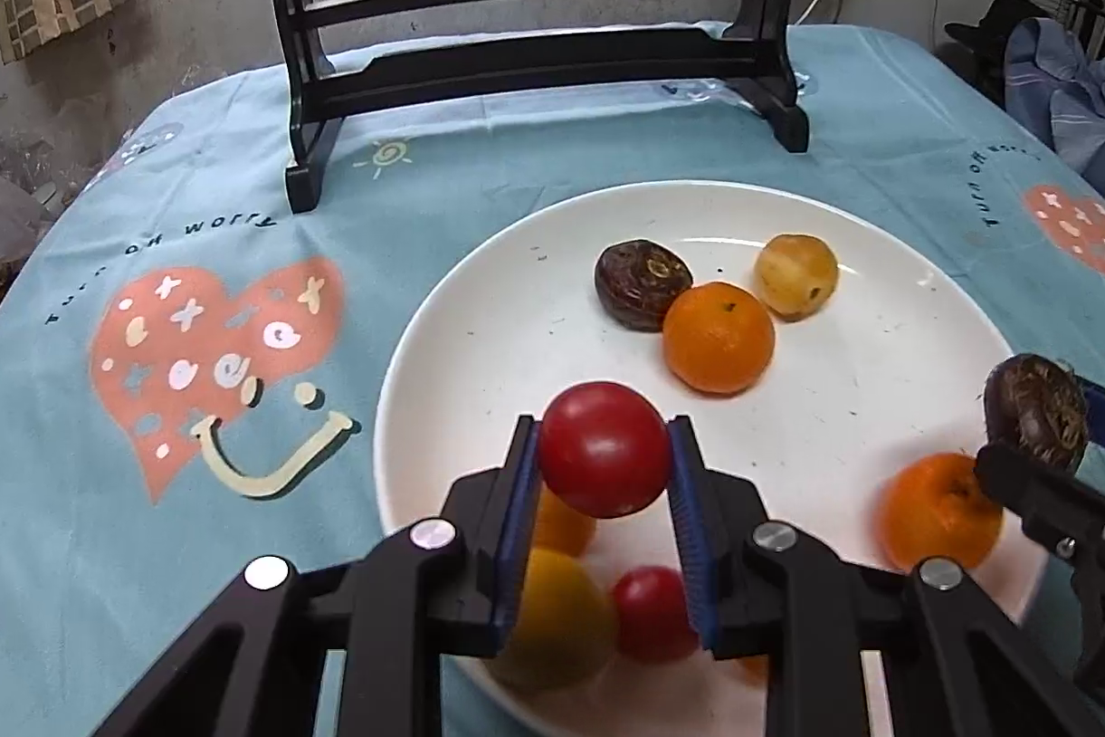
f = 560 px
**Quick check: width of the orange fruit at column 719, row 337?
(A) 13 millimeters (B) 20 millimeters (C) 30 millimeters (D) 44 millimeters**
(D)

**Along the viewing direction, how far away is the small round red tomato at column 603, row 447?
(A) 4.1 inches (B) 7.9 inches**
(A)

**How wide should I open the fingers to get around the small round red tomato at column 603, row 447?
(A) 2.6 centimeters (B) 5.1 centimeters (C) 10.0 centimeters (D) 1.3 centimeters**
(A)

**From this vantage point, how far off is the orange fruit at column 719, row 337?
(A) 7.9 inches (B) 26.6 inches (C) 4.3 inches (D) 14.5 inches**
(A)

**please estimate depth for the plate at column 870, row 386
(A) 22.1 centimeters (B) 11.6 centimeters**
(A)

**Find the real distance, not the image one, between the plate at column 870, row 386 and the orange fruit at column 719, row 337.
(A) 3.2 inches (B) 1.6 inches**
(A)

